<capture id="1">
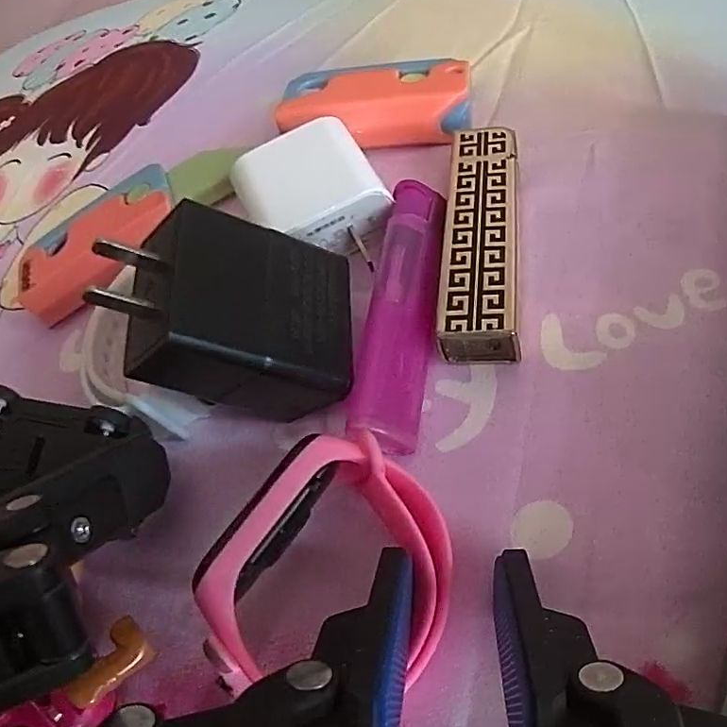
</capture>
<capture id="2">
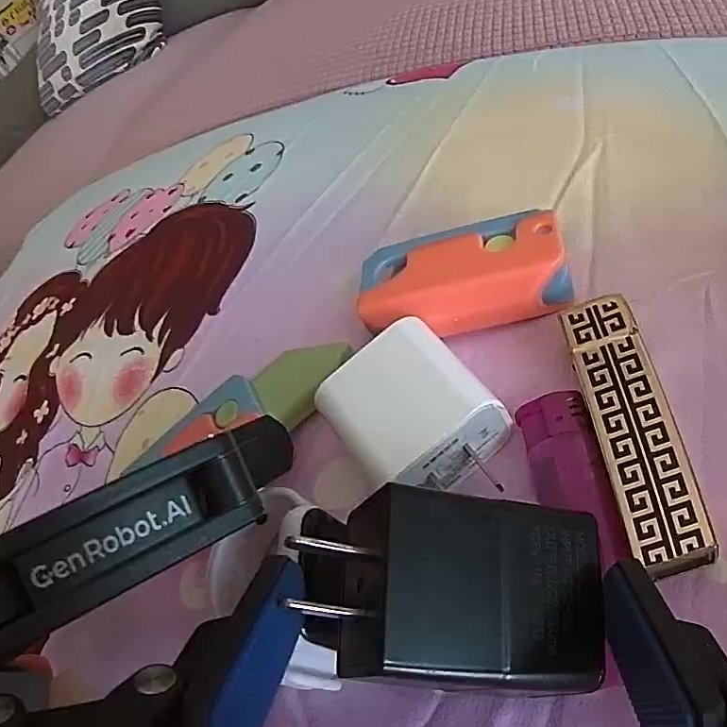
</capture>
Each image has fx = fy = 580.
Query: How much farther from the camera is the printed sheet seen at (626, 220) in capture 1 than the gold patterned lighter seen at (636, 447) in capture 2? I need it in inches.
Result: 1.0 inches
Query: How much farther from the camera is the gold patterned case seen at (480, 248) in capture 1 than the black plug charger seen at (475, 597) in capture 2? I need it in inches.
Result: 1.9 inches
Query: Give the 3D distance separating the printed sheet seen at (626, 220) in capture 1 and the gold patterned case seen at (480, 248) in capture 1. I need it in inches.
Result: 2.0 inches
